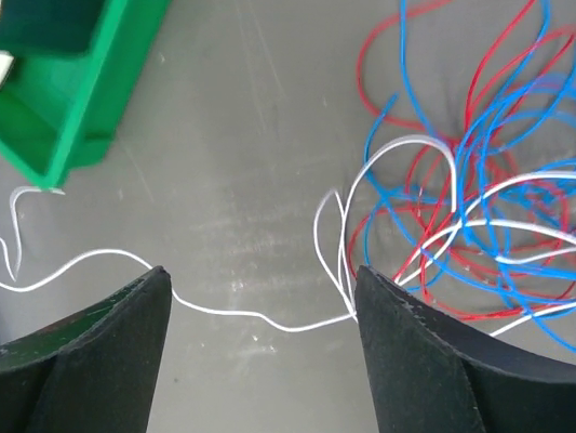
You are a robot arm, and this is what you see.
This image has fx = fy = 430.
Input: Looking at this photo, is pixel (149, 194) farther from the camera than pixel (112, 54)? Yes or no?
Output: yes
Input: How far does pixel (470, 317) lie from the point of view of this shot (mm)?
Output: Close to 286 mm.
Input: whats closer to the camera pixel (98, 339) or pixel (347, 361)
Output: It looks like pixel (98, 339) is nearer.
